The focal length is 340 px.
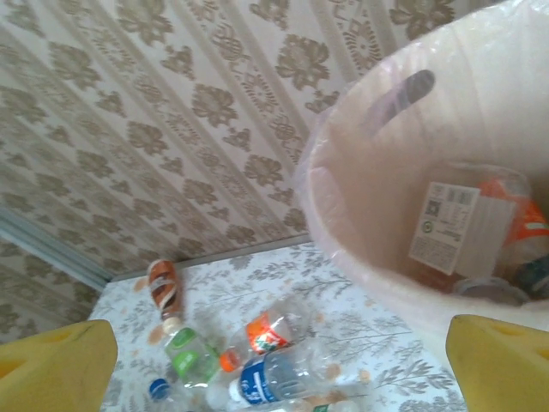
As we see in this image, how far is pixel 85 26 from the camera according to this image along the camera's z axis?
16.11 inches

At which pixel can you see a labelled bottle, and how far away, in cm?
[467, 227], 30.4 cm

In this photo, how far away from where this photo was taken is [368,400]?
405mm

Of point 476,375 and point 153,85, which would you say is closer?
point 476,375

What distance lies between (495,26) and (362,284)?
0.823 feet

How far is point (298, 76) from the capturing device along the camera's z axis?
420 millimetres

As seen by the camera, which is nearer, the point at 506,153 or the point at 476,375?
the point at 476,375

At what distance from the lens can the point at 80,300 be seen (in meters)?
0.888

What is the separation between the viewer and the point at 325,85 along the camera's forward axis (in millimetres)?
424

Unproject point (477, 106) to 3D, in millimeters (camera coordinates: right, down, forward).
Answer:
(196, -98, 324)

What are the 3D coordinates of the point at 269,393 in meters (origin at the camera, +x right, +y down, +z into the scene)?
(-0.009, 0.237, 0.419)

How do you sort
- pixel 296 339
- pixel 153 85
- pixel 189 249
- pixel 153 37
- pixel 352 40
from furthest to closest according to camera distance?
pixel 189 249
pixel 296 339
pixel 153 85
pixel 153 37
pixel 352 40

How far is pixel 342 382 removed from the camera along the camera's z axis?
433 millimetres

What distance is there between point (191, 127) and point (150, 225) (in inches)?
12.15

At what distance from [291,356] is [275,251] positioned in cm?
24.5

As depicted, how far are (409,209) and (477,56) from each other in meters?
0.161

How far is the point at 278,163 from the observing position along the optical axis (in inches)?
21.06

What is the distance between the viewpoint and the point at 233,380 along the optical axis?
485mm
